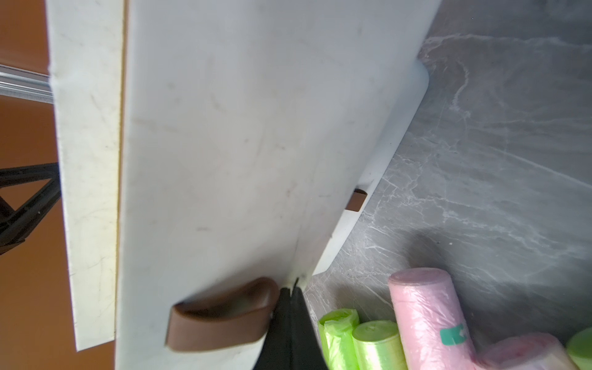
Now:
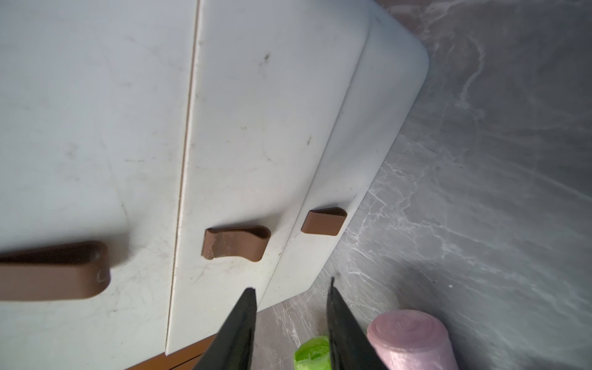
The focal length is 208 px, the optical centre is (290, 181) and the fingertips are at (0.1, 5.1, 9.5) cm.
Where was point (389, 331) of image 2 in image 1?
[406, 276]
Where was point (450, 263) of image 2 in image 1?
[449, 226]
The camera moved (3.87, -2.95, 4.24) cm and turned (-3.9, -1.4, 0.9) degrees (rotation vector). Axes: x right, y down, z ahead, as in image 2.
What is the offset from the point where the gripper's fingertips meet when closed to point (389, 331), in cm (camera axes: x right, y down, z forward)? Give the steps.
In image 1: (406, 276)
Lens distortion: small
Corrected for the turn = (406, 276) rotated by (3.9, 1.4, -0.9) degrees = (411, 259)
Shift in y = 259 - 331 = -72 px
Pixels from centre = 259 - 181 = 78 px
Depth = (focal length · move down - pixels from centre · move ahead) / shift = (208 · (-2.95) - 78 · 4.24) / (-72) = (-613.6 - 330.72) / (-72) = -944.32 / (-72) = 13.1 cm
Right of the camera ≈ 6.3 cm
Down from the camera ≈ 8.8 cm
From the fingertips = (right, down, depth) - fingertips = (6.3, 8.8, 13.1) - (0.1, 5.1, 9.5) = (6.2, 3.7, 3.6) cm
Between the fingers? no
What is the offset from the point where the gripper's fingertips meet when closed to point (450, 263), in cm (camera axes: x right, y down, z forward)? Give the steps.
In image 1: (449, 226)
Lens distortion: small
Corrected for the turn = (449, 226) rotated by (3.9, 1.4, -0.9) degrees = (456, 210)
Shift in y = 210 - 263 = -53 px
Pixels from centre = 210 - 181 = 29 px
Depth = (focal length · move down - pixels from centre · move ahead) / shift = (208 · (-2.95) - 29 · 4.24) / (-53) = (-613.6 - 122.96) / (-53) = -736.56 / (-53) = 13.9 cm
Right of the camera ≈ 10.7 cm
Down from the camera ≈ 5.1 cm
From the fingertips = (right, down, depth) - fingertips = (10.7, 5.1, 13.9) - (0.1, 5.1, 9.5) = (10.6, 0.0, 4.4) cm
Between the fingers? no
